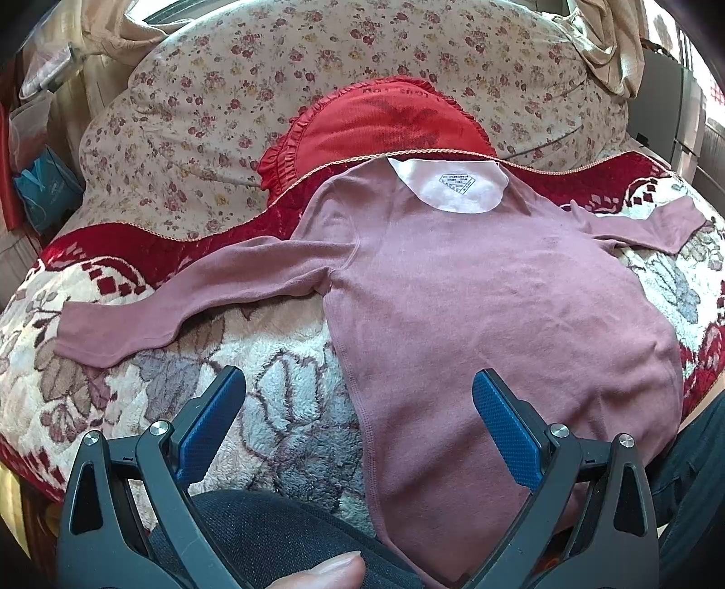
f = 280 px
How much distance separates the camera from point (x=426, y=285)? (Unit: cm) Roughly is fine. 25 centimetres
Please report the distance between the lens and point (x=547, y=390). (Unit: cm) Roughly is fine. 17 centimetres
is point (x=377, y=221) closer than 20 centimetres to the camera No
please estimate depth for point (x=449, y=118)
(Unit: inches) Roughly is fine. 15 inches
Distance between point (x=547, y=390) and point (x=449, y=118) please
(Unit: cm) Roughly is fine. 42 centimetres
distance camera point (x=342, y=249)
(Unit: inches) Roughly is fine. 11 inches
